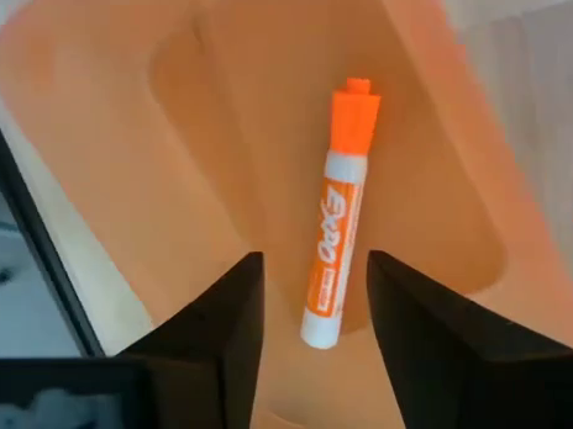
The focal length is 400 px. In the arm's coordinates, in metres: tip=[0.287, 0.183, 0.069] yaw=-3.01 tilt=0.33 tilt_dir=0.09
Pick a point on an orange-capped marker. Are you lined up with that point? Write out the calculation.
Orange-capped marker: pixel (334, 217)
Where the gripper would land: (361, 200)
Error right in the picture ≈ -0.010 m
Error up in the picture ≈ -0.007 m
Picture right, in the arm's axes = (cos(yaw), sin(yaw)) = (cos(-3.01), sin(-3.01)) = (-0.991, -0.131)
Picture up, in the arm's axes = (-sin(yaw), cos(yaw)) = (0.131, -0.991)
Move = error right × picture right + error up × picture up = -0.010 × (-0.991, -0.131) + (-0.007) × (0.131, -0.991) = (0.009, 0.008) m
New position = tip + move = (0.287, 0.183) + (0.009, 0.008) = (0.296, 0.191) m
Distance to move = √(0.009² + 0.008²) = 0.012 m
Lined up (within 0.02 m)? 0.012 < 0.02, so yes
